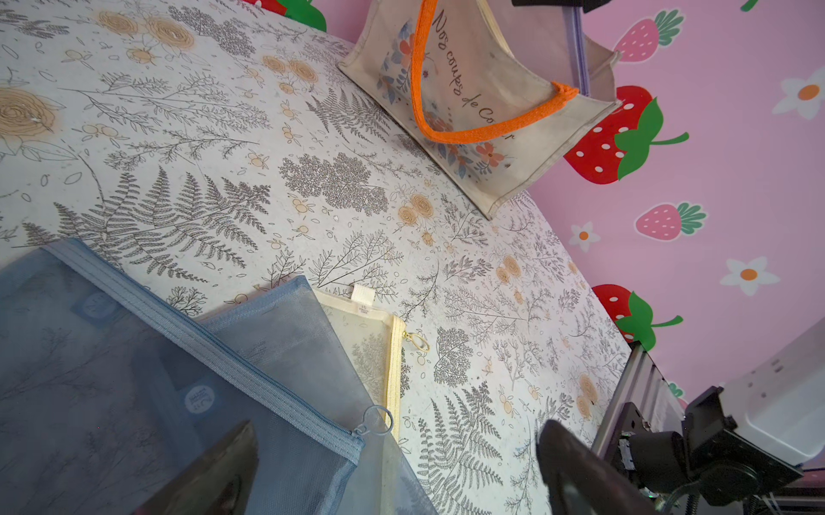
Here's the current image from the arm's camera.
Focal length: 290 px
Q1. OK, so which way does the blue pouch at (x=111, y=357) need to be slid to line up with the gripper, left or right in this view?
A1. right

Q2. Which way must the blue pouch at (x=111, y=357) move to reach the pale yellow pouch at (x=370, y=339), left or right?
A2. right

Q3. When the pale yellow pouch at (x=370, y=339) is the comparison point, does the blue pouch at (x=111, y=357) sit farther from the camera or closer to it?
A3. closer

